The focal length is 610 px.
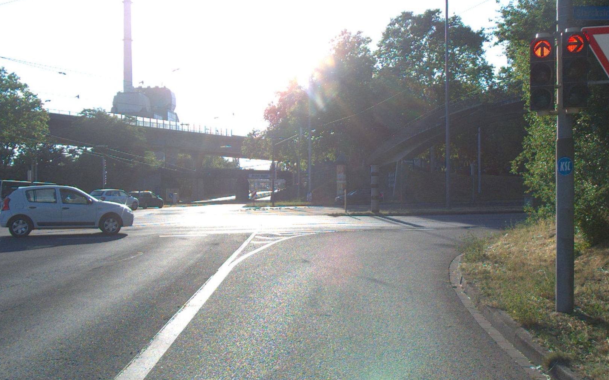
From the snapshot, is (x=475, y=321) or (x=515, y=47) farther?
(x=515, y=47)

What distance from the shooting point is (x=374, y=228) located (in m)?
22.7

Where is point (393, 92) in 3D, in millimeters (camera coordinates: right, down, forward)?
(10627, -11067, 72139)

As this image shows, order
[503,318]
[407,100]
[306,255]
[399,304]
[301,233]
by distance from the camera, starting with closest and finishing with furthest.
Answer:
[503,318], [399,304], [306,255], [301,233], [407,100]

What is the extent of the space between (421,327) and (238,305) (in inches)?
96.8

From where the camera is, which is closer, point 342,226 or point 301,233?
point 301,233

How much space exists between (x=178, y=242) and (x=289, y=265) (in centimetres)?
595

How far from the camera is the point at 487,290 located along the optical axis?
27.0 feet

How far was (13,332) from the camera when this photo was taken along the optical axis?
21.4 feet

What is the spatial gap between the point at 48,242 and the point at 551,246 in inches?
508

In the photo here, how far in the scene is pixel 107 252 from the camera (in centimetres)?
1466

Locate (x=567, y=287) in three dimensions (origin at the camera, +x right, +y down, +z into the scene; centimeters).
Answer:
(364, 128, 837)

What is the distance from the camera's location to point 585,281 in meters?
8.42

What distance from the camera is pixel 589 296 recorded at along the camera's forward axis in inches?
293

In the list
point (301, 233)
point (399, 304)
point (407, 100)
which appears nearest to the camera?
point (399, 304)

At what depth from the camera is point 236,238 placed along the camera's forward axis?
1846cm

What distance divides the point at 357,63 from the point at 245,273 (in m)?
69.2

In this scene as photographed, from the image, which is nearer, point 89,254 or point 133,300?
point 133,300

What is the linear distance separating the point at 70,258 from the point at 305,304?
24.1 feet

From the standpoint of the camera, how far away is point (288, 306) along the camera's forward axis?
26.0ft

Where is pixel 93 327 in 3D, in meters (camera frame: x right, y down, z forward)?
(-2.32, 1.44, 6.73)

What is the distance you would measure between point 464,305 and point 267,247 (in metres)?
7.98

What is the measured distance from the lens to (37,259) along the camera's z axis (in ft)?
42.9
